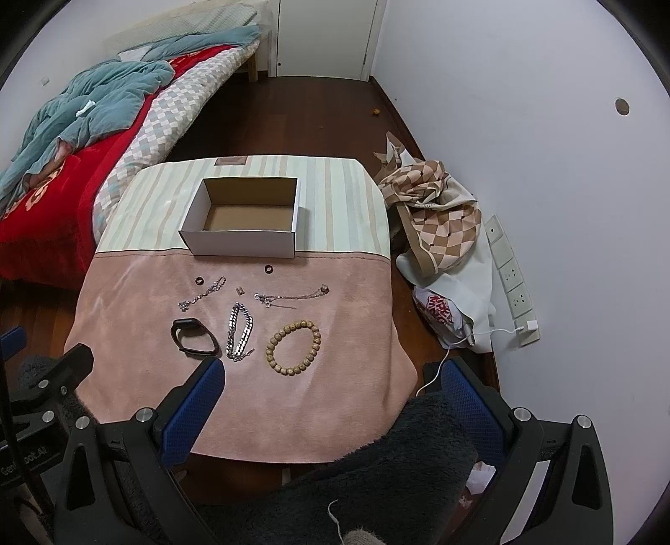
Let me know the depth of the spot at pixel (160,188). approximately 0.449 m
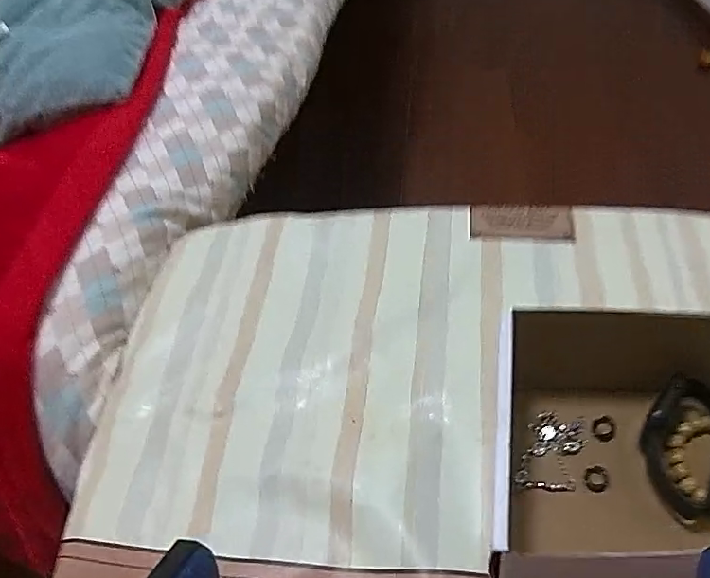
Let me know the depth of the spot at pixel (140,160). approximately 0.513 m
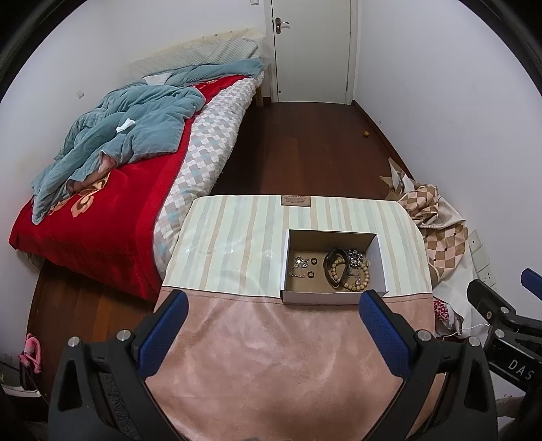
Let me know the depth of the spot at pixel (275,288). approximately 0.382 m
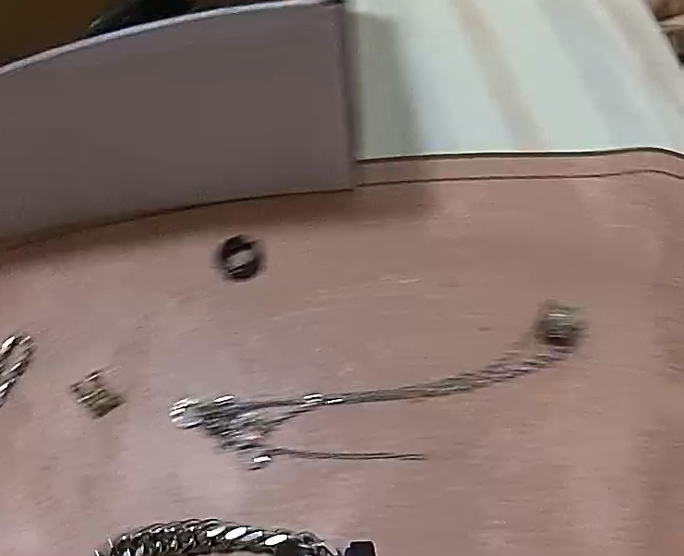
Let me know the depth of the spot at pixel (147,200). approximately 0.177 m
